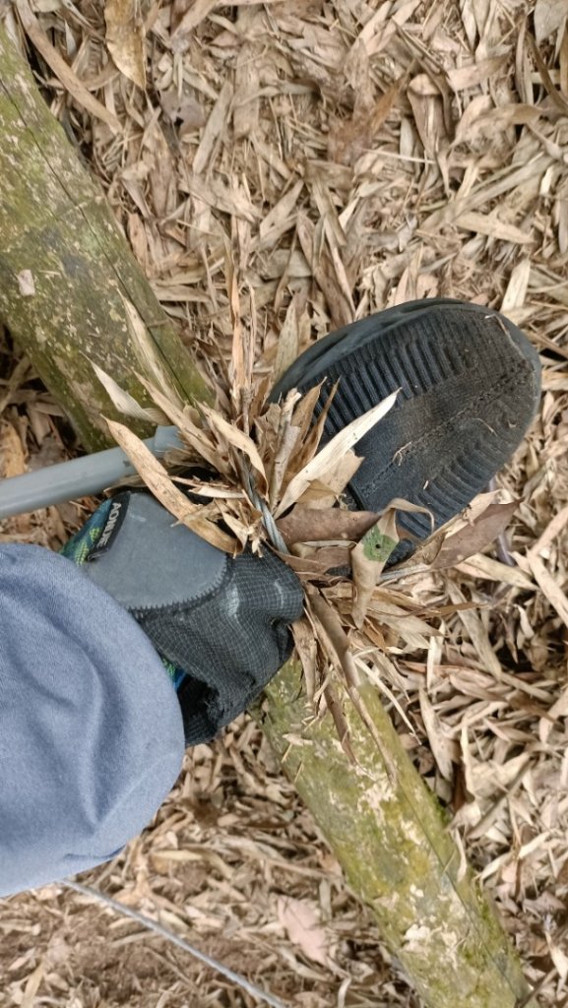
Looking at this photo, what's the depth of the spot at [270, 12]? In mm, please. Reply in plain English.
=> From the lens, the spot at [270, 12] is about 592 mm away.
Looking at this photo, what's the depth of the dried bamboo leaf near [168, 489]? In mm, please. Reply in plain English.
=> From the lens, the dried bamboo leaf near [168, 489] is about 468 mm away.
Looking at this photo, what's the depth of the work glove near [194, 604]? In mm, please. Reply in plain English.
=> From the lens, the work glove near [194, 604] is about 466 mm away.
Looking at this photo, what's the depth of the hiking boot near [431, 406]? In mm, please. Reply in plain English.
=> From the lens, the hiking boot near [431, 406] is about 535 mm away.
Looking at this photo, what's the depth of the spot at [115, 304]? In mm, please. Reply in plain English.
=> From the lens, the spot at [115, 304] is about 516 mm away.
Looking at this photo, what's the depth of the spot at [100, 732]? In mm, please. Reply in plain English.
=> From the lens, the spot at [100, 732] is about 427 mm away.
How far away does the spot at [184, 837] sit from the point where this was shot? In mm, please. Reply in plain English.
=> Looking through the camera, the spot at [184, 837] is about 690 mm away.
